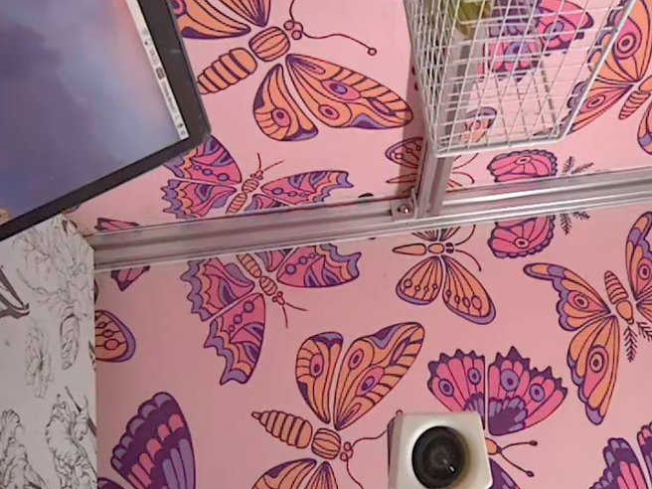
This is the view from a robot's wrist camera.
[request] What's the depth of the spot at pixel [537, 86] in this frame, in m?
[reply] About 0.677 m.
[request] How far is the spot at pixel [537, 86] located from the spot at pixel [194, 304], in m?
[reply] About 0.459 m.
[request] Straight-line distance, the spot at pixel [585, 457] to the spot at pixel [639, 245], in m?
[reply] About 0.271 m.
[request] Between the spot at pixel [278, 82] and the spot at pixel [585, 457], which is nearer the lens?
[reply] The spot at pixel [278, 82].
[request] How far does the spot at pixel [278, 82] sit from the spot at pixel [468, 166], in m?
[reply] About 0.270 m.
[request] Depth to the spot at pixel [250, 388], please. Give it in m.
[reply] About 0.788 m.
